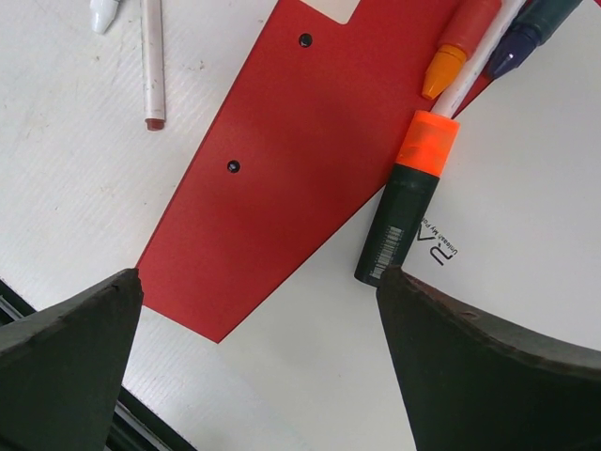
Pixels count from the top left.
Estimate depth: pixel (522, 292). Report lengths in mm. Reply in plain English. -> The depth is 260 millimeters.
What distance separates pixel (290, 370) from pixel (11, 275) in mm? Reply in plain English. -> Looks like 216 millimeters.
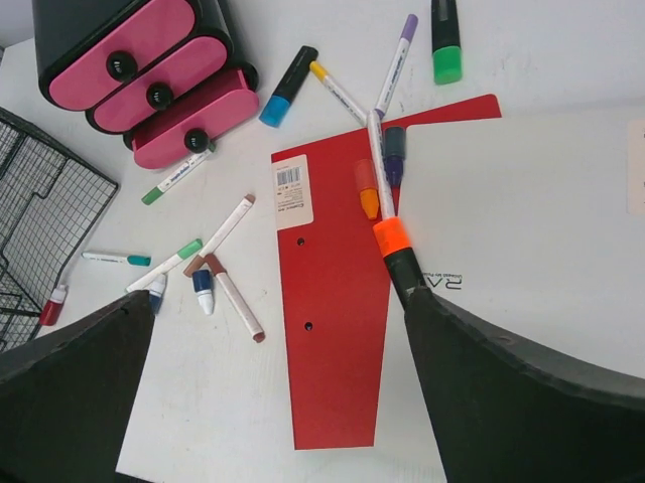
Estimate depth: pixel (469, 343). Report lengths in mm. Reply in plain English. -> The depth is 102 millimeters.
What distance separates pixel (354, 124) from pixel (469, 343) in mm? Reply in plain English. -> Looks like 407 millimeters.
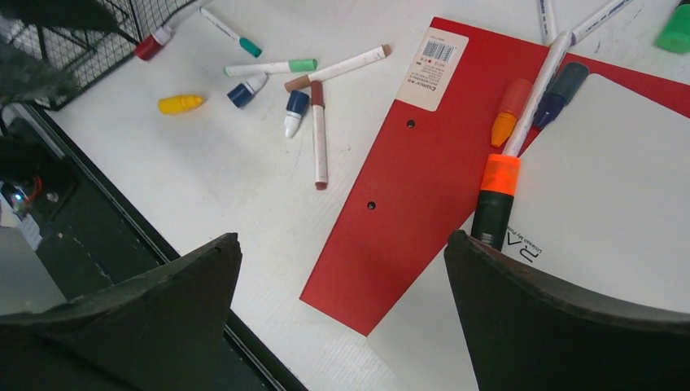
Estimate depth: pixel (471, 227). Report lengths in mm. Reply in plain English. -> The depth is 303 millimeters.
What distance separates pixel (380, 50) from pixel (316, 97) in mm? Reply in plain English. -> Looks like 82 millimeters.
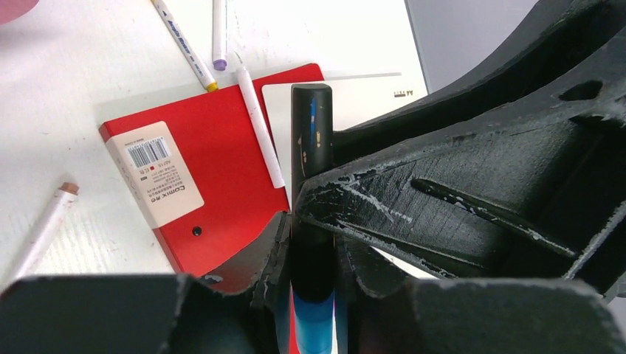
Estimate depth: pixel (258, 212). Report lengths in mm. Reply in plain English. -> The depth is 309 millimeters.
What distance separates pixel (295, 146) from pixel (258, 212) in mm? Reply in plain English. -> Looks like 213 millimeters.
